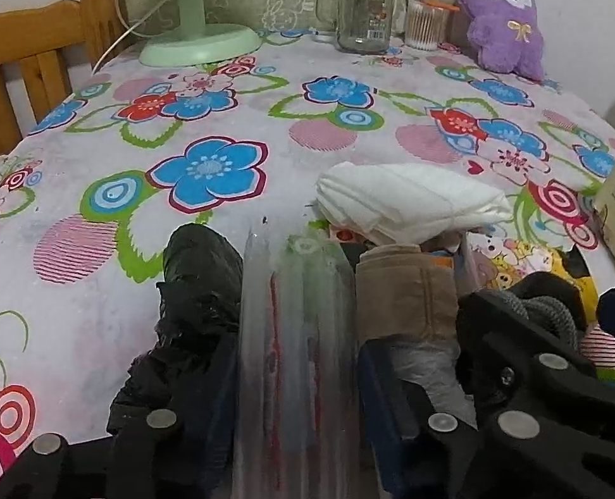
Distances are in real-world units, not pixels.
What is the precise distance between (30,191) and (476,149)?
35.7 cm

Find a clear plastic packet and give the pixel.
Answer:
[294,373]

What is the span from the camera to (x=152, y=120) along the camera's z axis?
12.37 inches

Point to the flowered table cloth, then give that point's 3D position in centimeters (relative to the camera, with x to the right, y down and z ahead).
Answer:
(104, 119), at (-19.4, -12.4, 32.2)

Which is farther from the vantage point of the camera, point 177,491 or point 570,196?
point 570,196

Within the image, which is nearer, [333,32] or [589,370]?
[589,370]

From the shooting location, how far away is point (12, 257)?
190mm

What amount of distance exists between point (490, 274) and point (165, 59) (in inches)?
17.96

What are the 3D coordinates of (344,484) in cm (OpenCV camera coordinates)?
(1.1, 6.5, 9.4)

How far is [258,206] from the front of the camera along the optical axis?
0.229 meters

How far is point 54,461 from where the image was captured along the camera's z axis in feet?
0.186

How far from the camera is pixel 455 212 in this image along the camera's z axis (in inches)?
7.19

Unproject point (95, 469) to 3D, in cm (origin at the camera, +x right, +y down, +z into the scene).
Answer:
(-4.3, 4.6, 6.2)

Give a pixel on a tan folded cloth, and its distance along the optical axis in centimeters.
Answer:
(402, 298), 12.6 centimeters

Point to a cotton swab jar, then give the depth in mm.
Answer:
(424, 22), 495 mm

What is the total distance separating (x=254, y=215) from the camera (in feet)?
0.728

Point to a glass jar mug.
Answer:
(364, 0)

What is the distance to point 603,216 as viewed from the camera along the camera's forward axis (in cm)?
21.1

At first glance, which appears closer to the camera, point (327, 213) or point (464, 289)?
point (464, 289)

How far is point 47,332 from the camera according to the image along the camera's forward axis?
15.6 cm

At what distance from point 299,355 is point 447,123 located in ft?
0.955

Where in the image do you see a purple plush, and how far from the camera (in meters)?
(503, 13), 0.441 meters

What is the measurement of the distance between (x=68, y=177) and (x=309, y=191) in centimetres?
18.3
